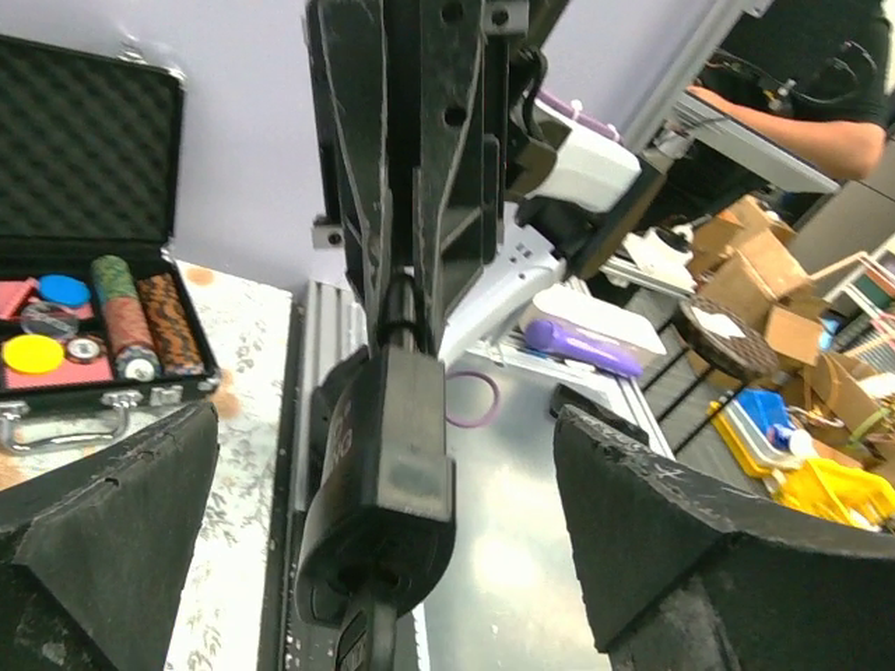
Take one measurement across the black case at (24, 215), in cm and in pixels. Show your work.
Real size ≈ 36.5 cm
Edge pixels: (16, 38), (34, 415)
Size in pixels = √((34 − 16)² + (415 − 38)²) = 377 px
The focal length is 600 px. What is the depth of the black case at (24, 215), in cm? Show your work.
Distance = focal length × real size ÷ size in pixels = 600 × 36.5 ÷ 377 = 58.1 cm
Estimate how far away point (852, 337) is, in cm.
359.6
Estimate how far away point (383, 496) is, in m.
0.122
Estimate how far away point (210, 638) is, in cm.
47.6
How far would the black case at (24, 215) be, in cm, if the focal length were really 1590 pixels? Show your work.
Distance = focal length × real size ÷ size in pixels = 1590 × 36.5 ÷ 377 = 153.9 cm
